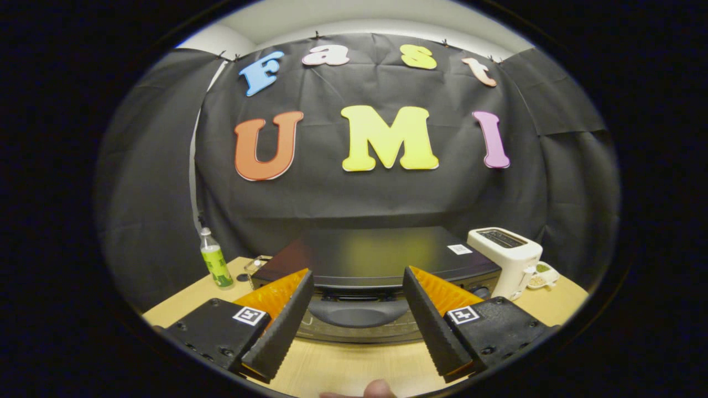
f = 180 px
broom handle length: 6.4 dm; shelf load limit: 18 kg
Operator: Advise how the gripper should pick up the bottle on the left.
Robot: Grip its sides gently, keeping it upright.
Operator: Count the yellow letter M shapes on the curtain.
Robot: There is one yellow M.
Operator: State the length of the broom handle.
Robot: 6.4 dm
Operator: What distance is there between the point seen at (381, 260) and the point at (425, 172) in mm?
Robot: 462
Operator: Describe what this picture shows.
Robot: A fisheye view from a gripper shows a wide black appliance-like object on a wooden table, with a bottle to its left, a white appliance to its right, and colorful letters on a black curtain behind.
Operator: Ranking the point at (425, 172) and the point seen at (381, 260) by distance from the camera, which comes out farther?
Robot: point at (425, 172)
Operator: The point at (287, 177) is how far from the camera in mm?
Robot: 596
